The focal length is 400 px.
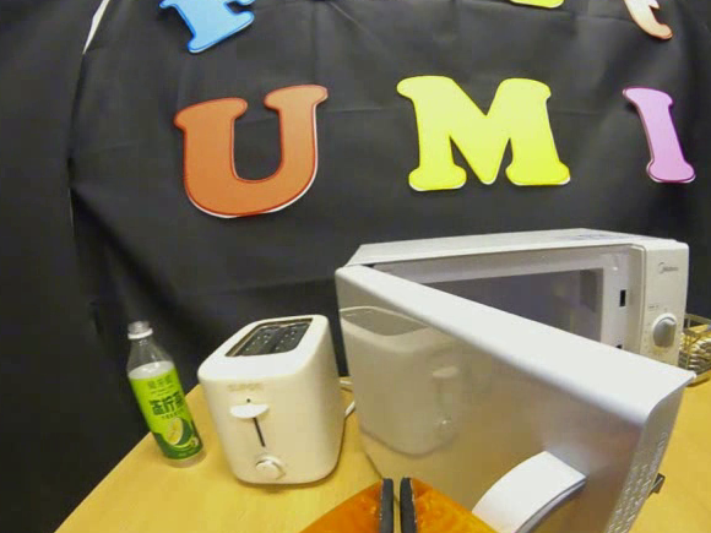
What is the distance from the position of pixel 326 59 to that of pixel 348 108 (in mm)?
141

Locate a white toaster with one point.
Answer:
(270, 400)

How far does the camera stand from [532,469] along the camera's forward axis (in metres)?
0.110

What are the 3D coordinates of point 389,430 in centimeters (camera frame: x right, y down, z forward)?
(2.4, 14.7, 28.3)

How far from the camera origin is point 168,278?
0.681 meters

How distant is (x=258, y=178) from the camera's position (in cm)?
68.8

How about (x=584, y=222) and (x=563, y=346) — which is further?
(x=584, y=222)

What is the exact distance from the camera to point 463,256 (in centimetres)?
35.1

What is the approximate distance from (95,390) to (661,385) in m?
0.839

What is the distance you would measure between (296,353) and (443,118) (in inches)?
22.69

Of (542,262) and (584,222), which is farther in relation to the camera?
(584,222)

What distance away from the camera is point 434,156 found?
27.49 inches

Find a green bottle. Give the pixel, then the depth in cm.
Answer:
(163, 393), 38.3 cm

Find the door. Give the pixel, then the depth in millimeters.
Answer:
(505, 403), 137 millimeters

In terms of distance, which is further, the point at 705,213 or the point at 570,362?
the point at 705,213

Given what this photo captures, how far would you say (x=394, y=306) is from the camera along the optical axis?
235mm

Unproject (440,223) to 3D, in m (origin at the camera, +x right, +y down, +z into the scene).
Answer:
(0.154, -0.091, 0.703)

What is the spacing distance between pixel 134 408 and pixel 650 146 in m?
1.287

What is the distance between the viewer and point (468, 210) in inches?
27.64

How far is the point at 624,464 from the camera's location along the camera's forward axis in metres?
0.082
